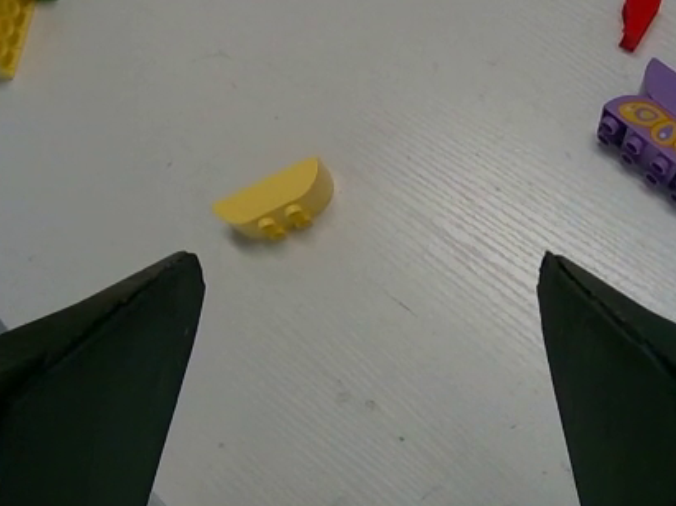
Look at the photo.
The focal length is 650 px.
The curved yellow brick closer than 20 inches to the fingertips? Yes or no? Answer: Yes
